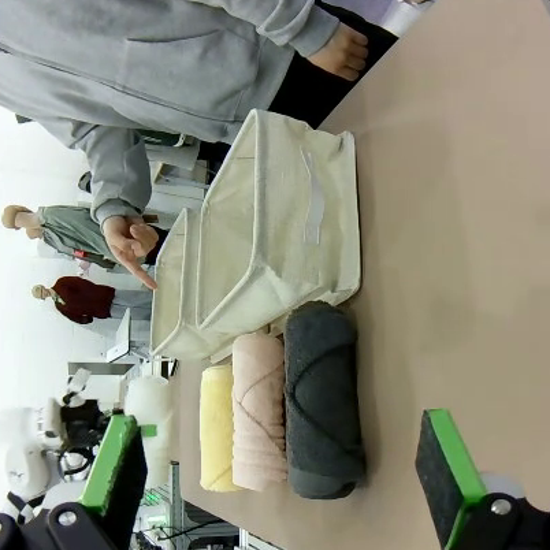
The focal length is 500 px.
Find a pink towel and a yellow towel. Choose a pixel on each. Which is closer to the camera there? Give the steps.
Pink towel: pixel (259, 370), depth ≈ 66.7 cm
Yellow towel: pixel (216, 382), depth ≈ 80.6 cm
Compare the depths: 66.7 < 80.6
Closer to the camera: pink towel
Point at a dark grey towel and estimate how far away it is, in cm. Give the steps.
Position in the image: (323, 431)
Opposite edges: (315, 302), (328, 499)
Size in the image = √((328 − 315)² + (499 − 302)²) = 197 px
True size ≈ 20.7 cm
Distance = focal length × true size ÷ size in the image = 500 × 20.7 ÷ 197 = 52.5 cm
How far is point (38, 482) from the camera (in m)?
0.782
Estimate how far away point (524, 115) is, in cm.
35.4
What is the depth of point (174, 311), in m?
1.034
